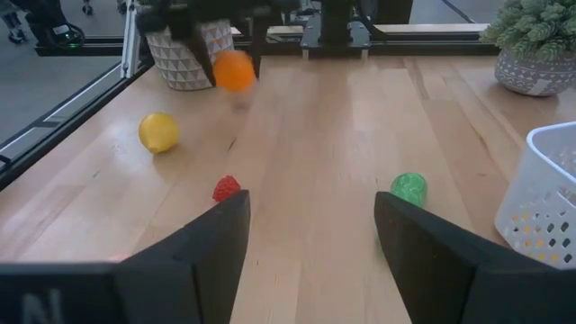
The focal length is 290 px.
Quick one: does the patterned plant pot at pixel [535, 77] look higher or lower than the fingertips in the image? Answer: higher
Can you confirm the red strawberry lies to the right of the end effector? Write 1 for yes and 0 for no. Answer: 0
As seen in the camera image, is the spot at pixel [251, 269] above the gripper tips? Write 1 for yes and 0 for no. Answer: 0
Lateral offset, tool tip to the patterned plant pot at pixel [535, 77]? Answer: right by 30.8 cm
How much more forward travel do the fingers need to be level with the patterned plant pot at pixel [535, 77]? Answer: 29.1 cm
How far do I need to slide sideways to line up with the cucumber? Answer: right by 9.3 cm
